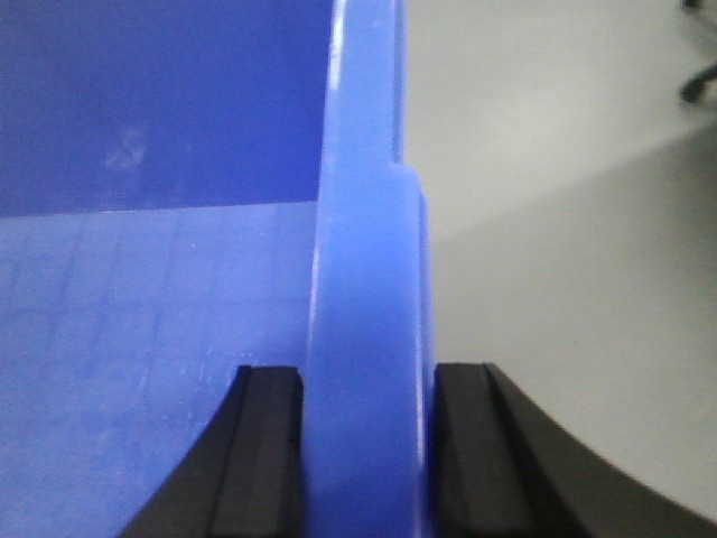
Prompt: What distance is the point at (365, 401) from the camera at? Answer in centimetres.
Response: around 10.5 cm

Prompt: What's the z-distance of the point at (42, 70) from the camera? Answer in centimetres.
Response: around 22.1 cm

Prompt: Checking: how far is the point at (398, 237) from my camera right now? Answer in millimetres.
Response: around 102 mm

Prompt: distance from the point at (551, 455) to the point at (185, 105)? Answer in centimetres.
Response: around 20.5 cm

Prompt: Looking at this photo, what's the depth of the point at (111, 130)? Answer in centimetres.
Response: around 25.2 cm

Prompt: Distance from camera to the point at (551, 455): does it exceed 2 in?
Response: yep

